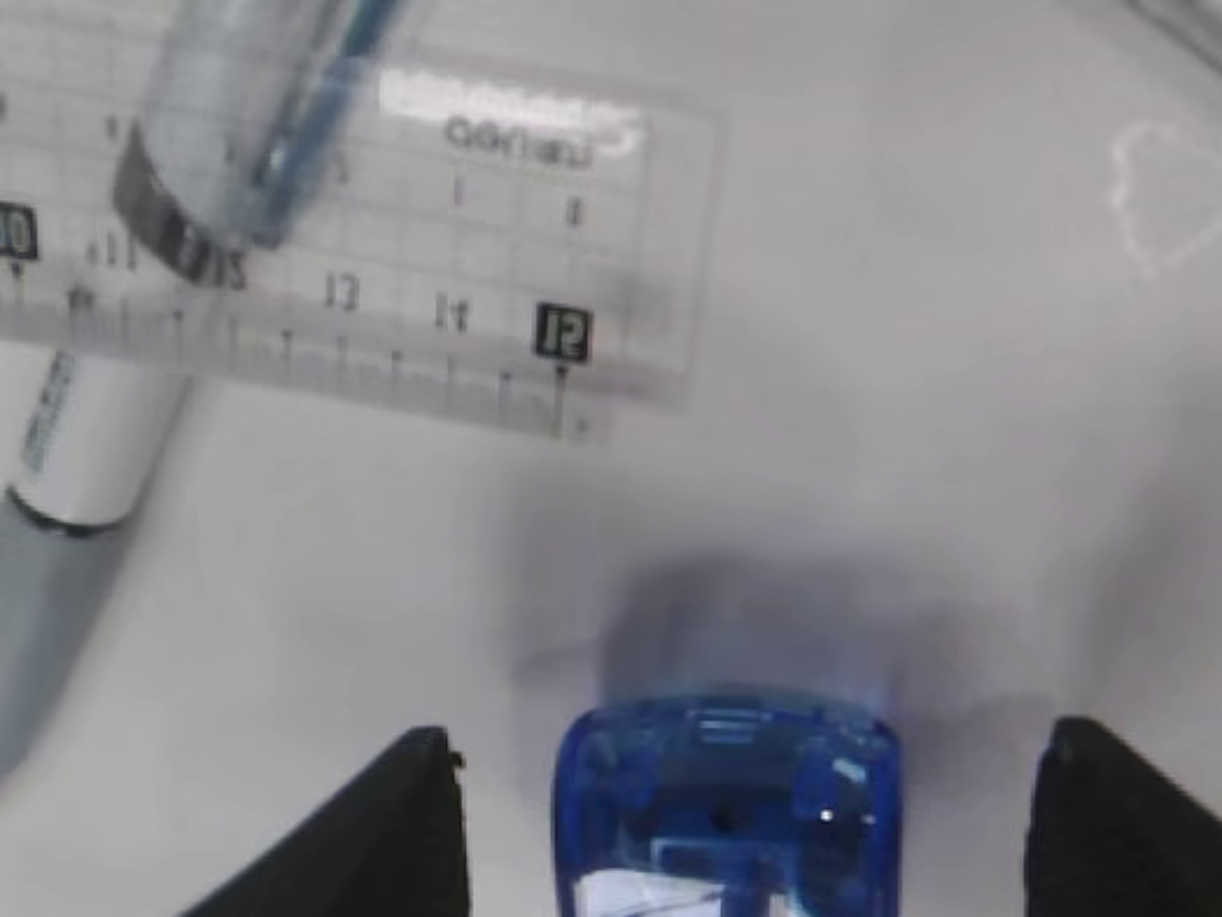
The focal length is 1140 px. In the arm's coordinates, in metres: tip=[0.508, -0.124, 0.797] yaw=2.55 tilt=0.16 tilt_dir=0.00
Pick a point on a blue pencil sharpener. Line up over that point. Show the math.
Blue pencil sharpener: pixel (726, 869)
Where the gripper would land: (740, 757)
Error right in the picture ≈ 0.000 m
Error up in the picture ≈ -0.009 m
Picture right, in the arm's axes = (cos(yaw), sin(yaw)) = (cos(2.55), sin(2.55)) = (-0.830, 0.558)
Picture up, in the arm's axes = (-sin(yaw), cos(yaw)) = (-0.558, -0.830)
Move = error right × picture right + error up × picture up = 0.000 × (-0.830, 0.558) + (-0.009) × (-0.558, -0.830) = (0.005, 0.007) m
Goal = tip + move = (0.508, -0.124) + (0.005, 0.007) = (0.513, -0.117) m
Distance to move = √(0.005² + 0.007²) = 0.009 m
Lined up to begin with (within 0.02 m)? 0.009 < 0.02, so yes
